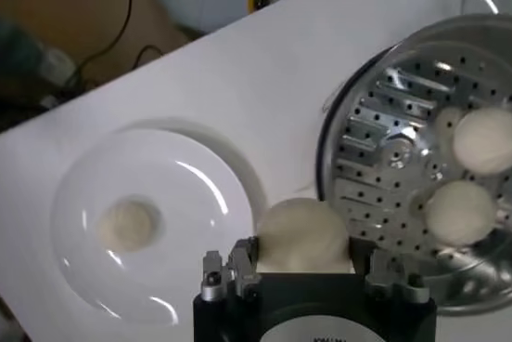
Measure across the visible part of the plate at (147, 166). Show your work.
Real size ≈ 31.2 cm
Opposite edges: (89, 303), (199, 144)
Size in the image = √((199 - 89)² + (303 - 144)²) = 193 px
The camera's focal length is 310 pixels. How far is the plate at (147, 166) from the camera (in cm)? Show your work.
Depth = focal length · real size / size in the image = 310 · 31.2 / 193 = 50.1 cm
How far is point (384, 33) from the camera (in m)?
0.49
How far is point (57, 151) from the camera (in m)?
0.47
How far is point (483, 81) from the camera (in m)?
0.36
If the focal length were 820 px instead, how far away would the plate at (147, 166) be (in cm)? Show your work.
Depth = focal length · real size / size in the image = 820 · 31.2 / 193 = 132.6 cm
